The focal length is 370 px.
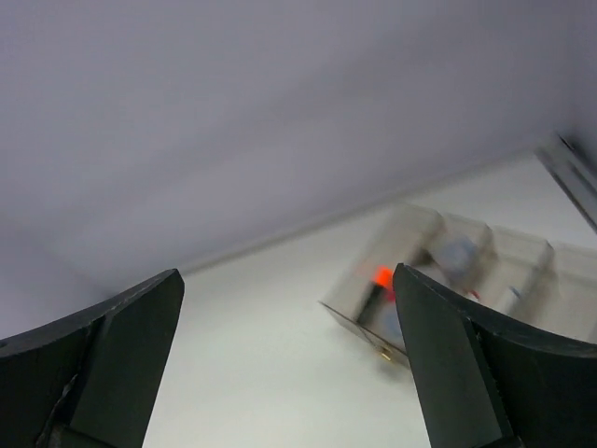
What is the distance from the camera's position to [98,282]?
104.7cm

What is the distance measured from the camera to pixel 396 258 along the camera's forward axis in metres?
0.634

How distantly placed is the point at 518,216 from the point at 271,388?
0.475m

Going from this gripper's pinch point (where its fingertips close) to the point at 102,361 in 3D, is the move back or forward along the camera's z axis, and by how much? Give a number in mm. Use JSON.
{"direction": "back", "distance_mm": 60}

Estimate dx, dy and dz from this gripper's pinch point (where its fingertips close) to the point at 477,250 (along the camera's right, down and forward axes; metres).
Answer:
(0.249, 0.014, 0.357)

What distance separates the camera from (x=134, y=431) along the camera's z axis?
10.6 centimetres

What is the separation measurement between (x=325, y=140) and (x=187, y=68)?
267mm

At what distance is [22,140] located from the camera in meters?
0.721

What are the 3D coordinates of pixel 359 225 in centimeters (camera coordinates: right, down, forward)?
(11.8, -0.3, 73.5)

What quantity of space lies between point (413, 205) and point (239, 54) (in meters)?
0.382

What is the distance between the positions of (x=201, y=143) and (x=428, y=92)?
16.57 inches

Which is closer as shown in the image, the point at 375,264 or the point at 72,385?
the point at 72,385

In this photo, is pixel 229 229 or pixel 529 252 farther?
pixel 229 229

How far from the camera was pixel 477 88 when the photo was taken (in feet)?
1.980

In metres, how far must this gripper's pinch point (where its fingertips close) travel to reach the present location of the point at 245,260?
0.696

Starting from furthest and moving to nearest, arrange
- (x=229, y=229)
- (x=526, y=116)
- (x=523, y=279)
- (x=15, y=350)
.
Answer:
(x=229, y=229), (x=526, y=116), (x=523, y=279), (x=15, y=350)

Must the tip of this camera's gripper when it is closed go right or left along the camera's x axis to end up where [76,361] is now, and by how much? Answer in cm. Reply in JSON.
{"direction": "left", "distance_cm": 4.4}

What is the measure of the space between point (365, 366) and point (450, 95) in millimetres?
458

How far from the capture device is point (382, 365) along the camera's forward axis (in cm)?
52.1

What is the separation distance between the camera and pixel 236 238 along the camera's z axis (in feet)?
2.940

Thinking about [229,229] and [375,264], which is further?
[229,229]

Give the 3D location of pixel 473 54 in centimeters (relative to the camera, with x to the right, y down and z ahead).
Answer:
(26.8, -26.7, 56.5)

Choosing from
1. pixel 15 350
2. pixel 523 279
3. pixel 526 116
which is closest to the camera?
pixel 15 350

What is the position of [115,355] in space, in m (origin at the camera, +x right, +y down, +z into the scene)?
(-0.048, 0.033, 0.095)

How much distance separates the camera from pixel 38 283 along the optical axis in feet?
2.919

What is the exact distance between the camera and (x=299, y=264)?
2.433ft

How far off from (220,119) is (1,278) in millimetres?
633
